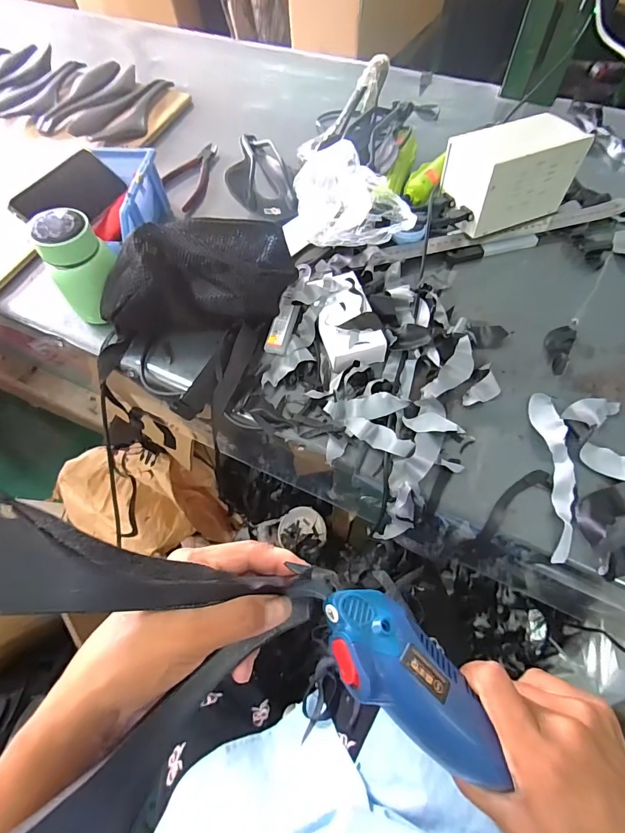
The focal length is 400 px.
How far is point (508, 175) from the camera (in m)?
0.479
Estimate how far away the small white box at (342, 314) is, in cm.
47.4
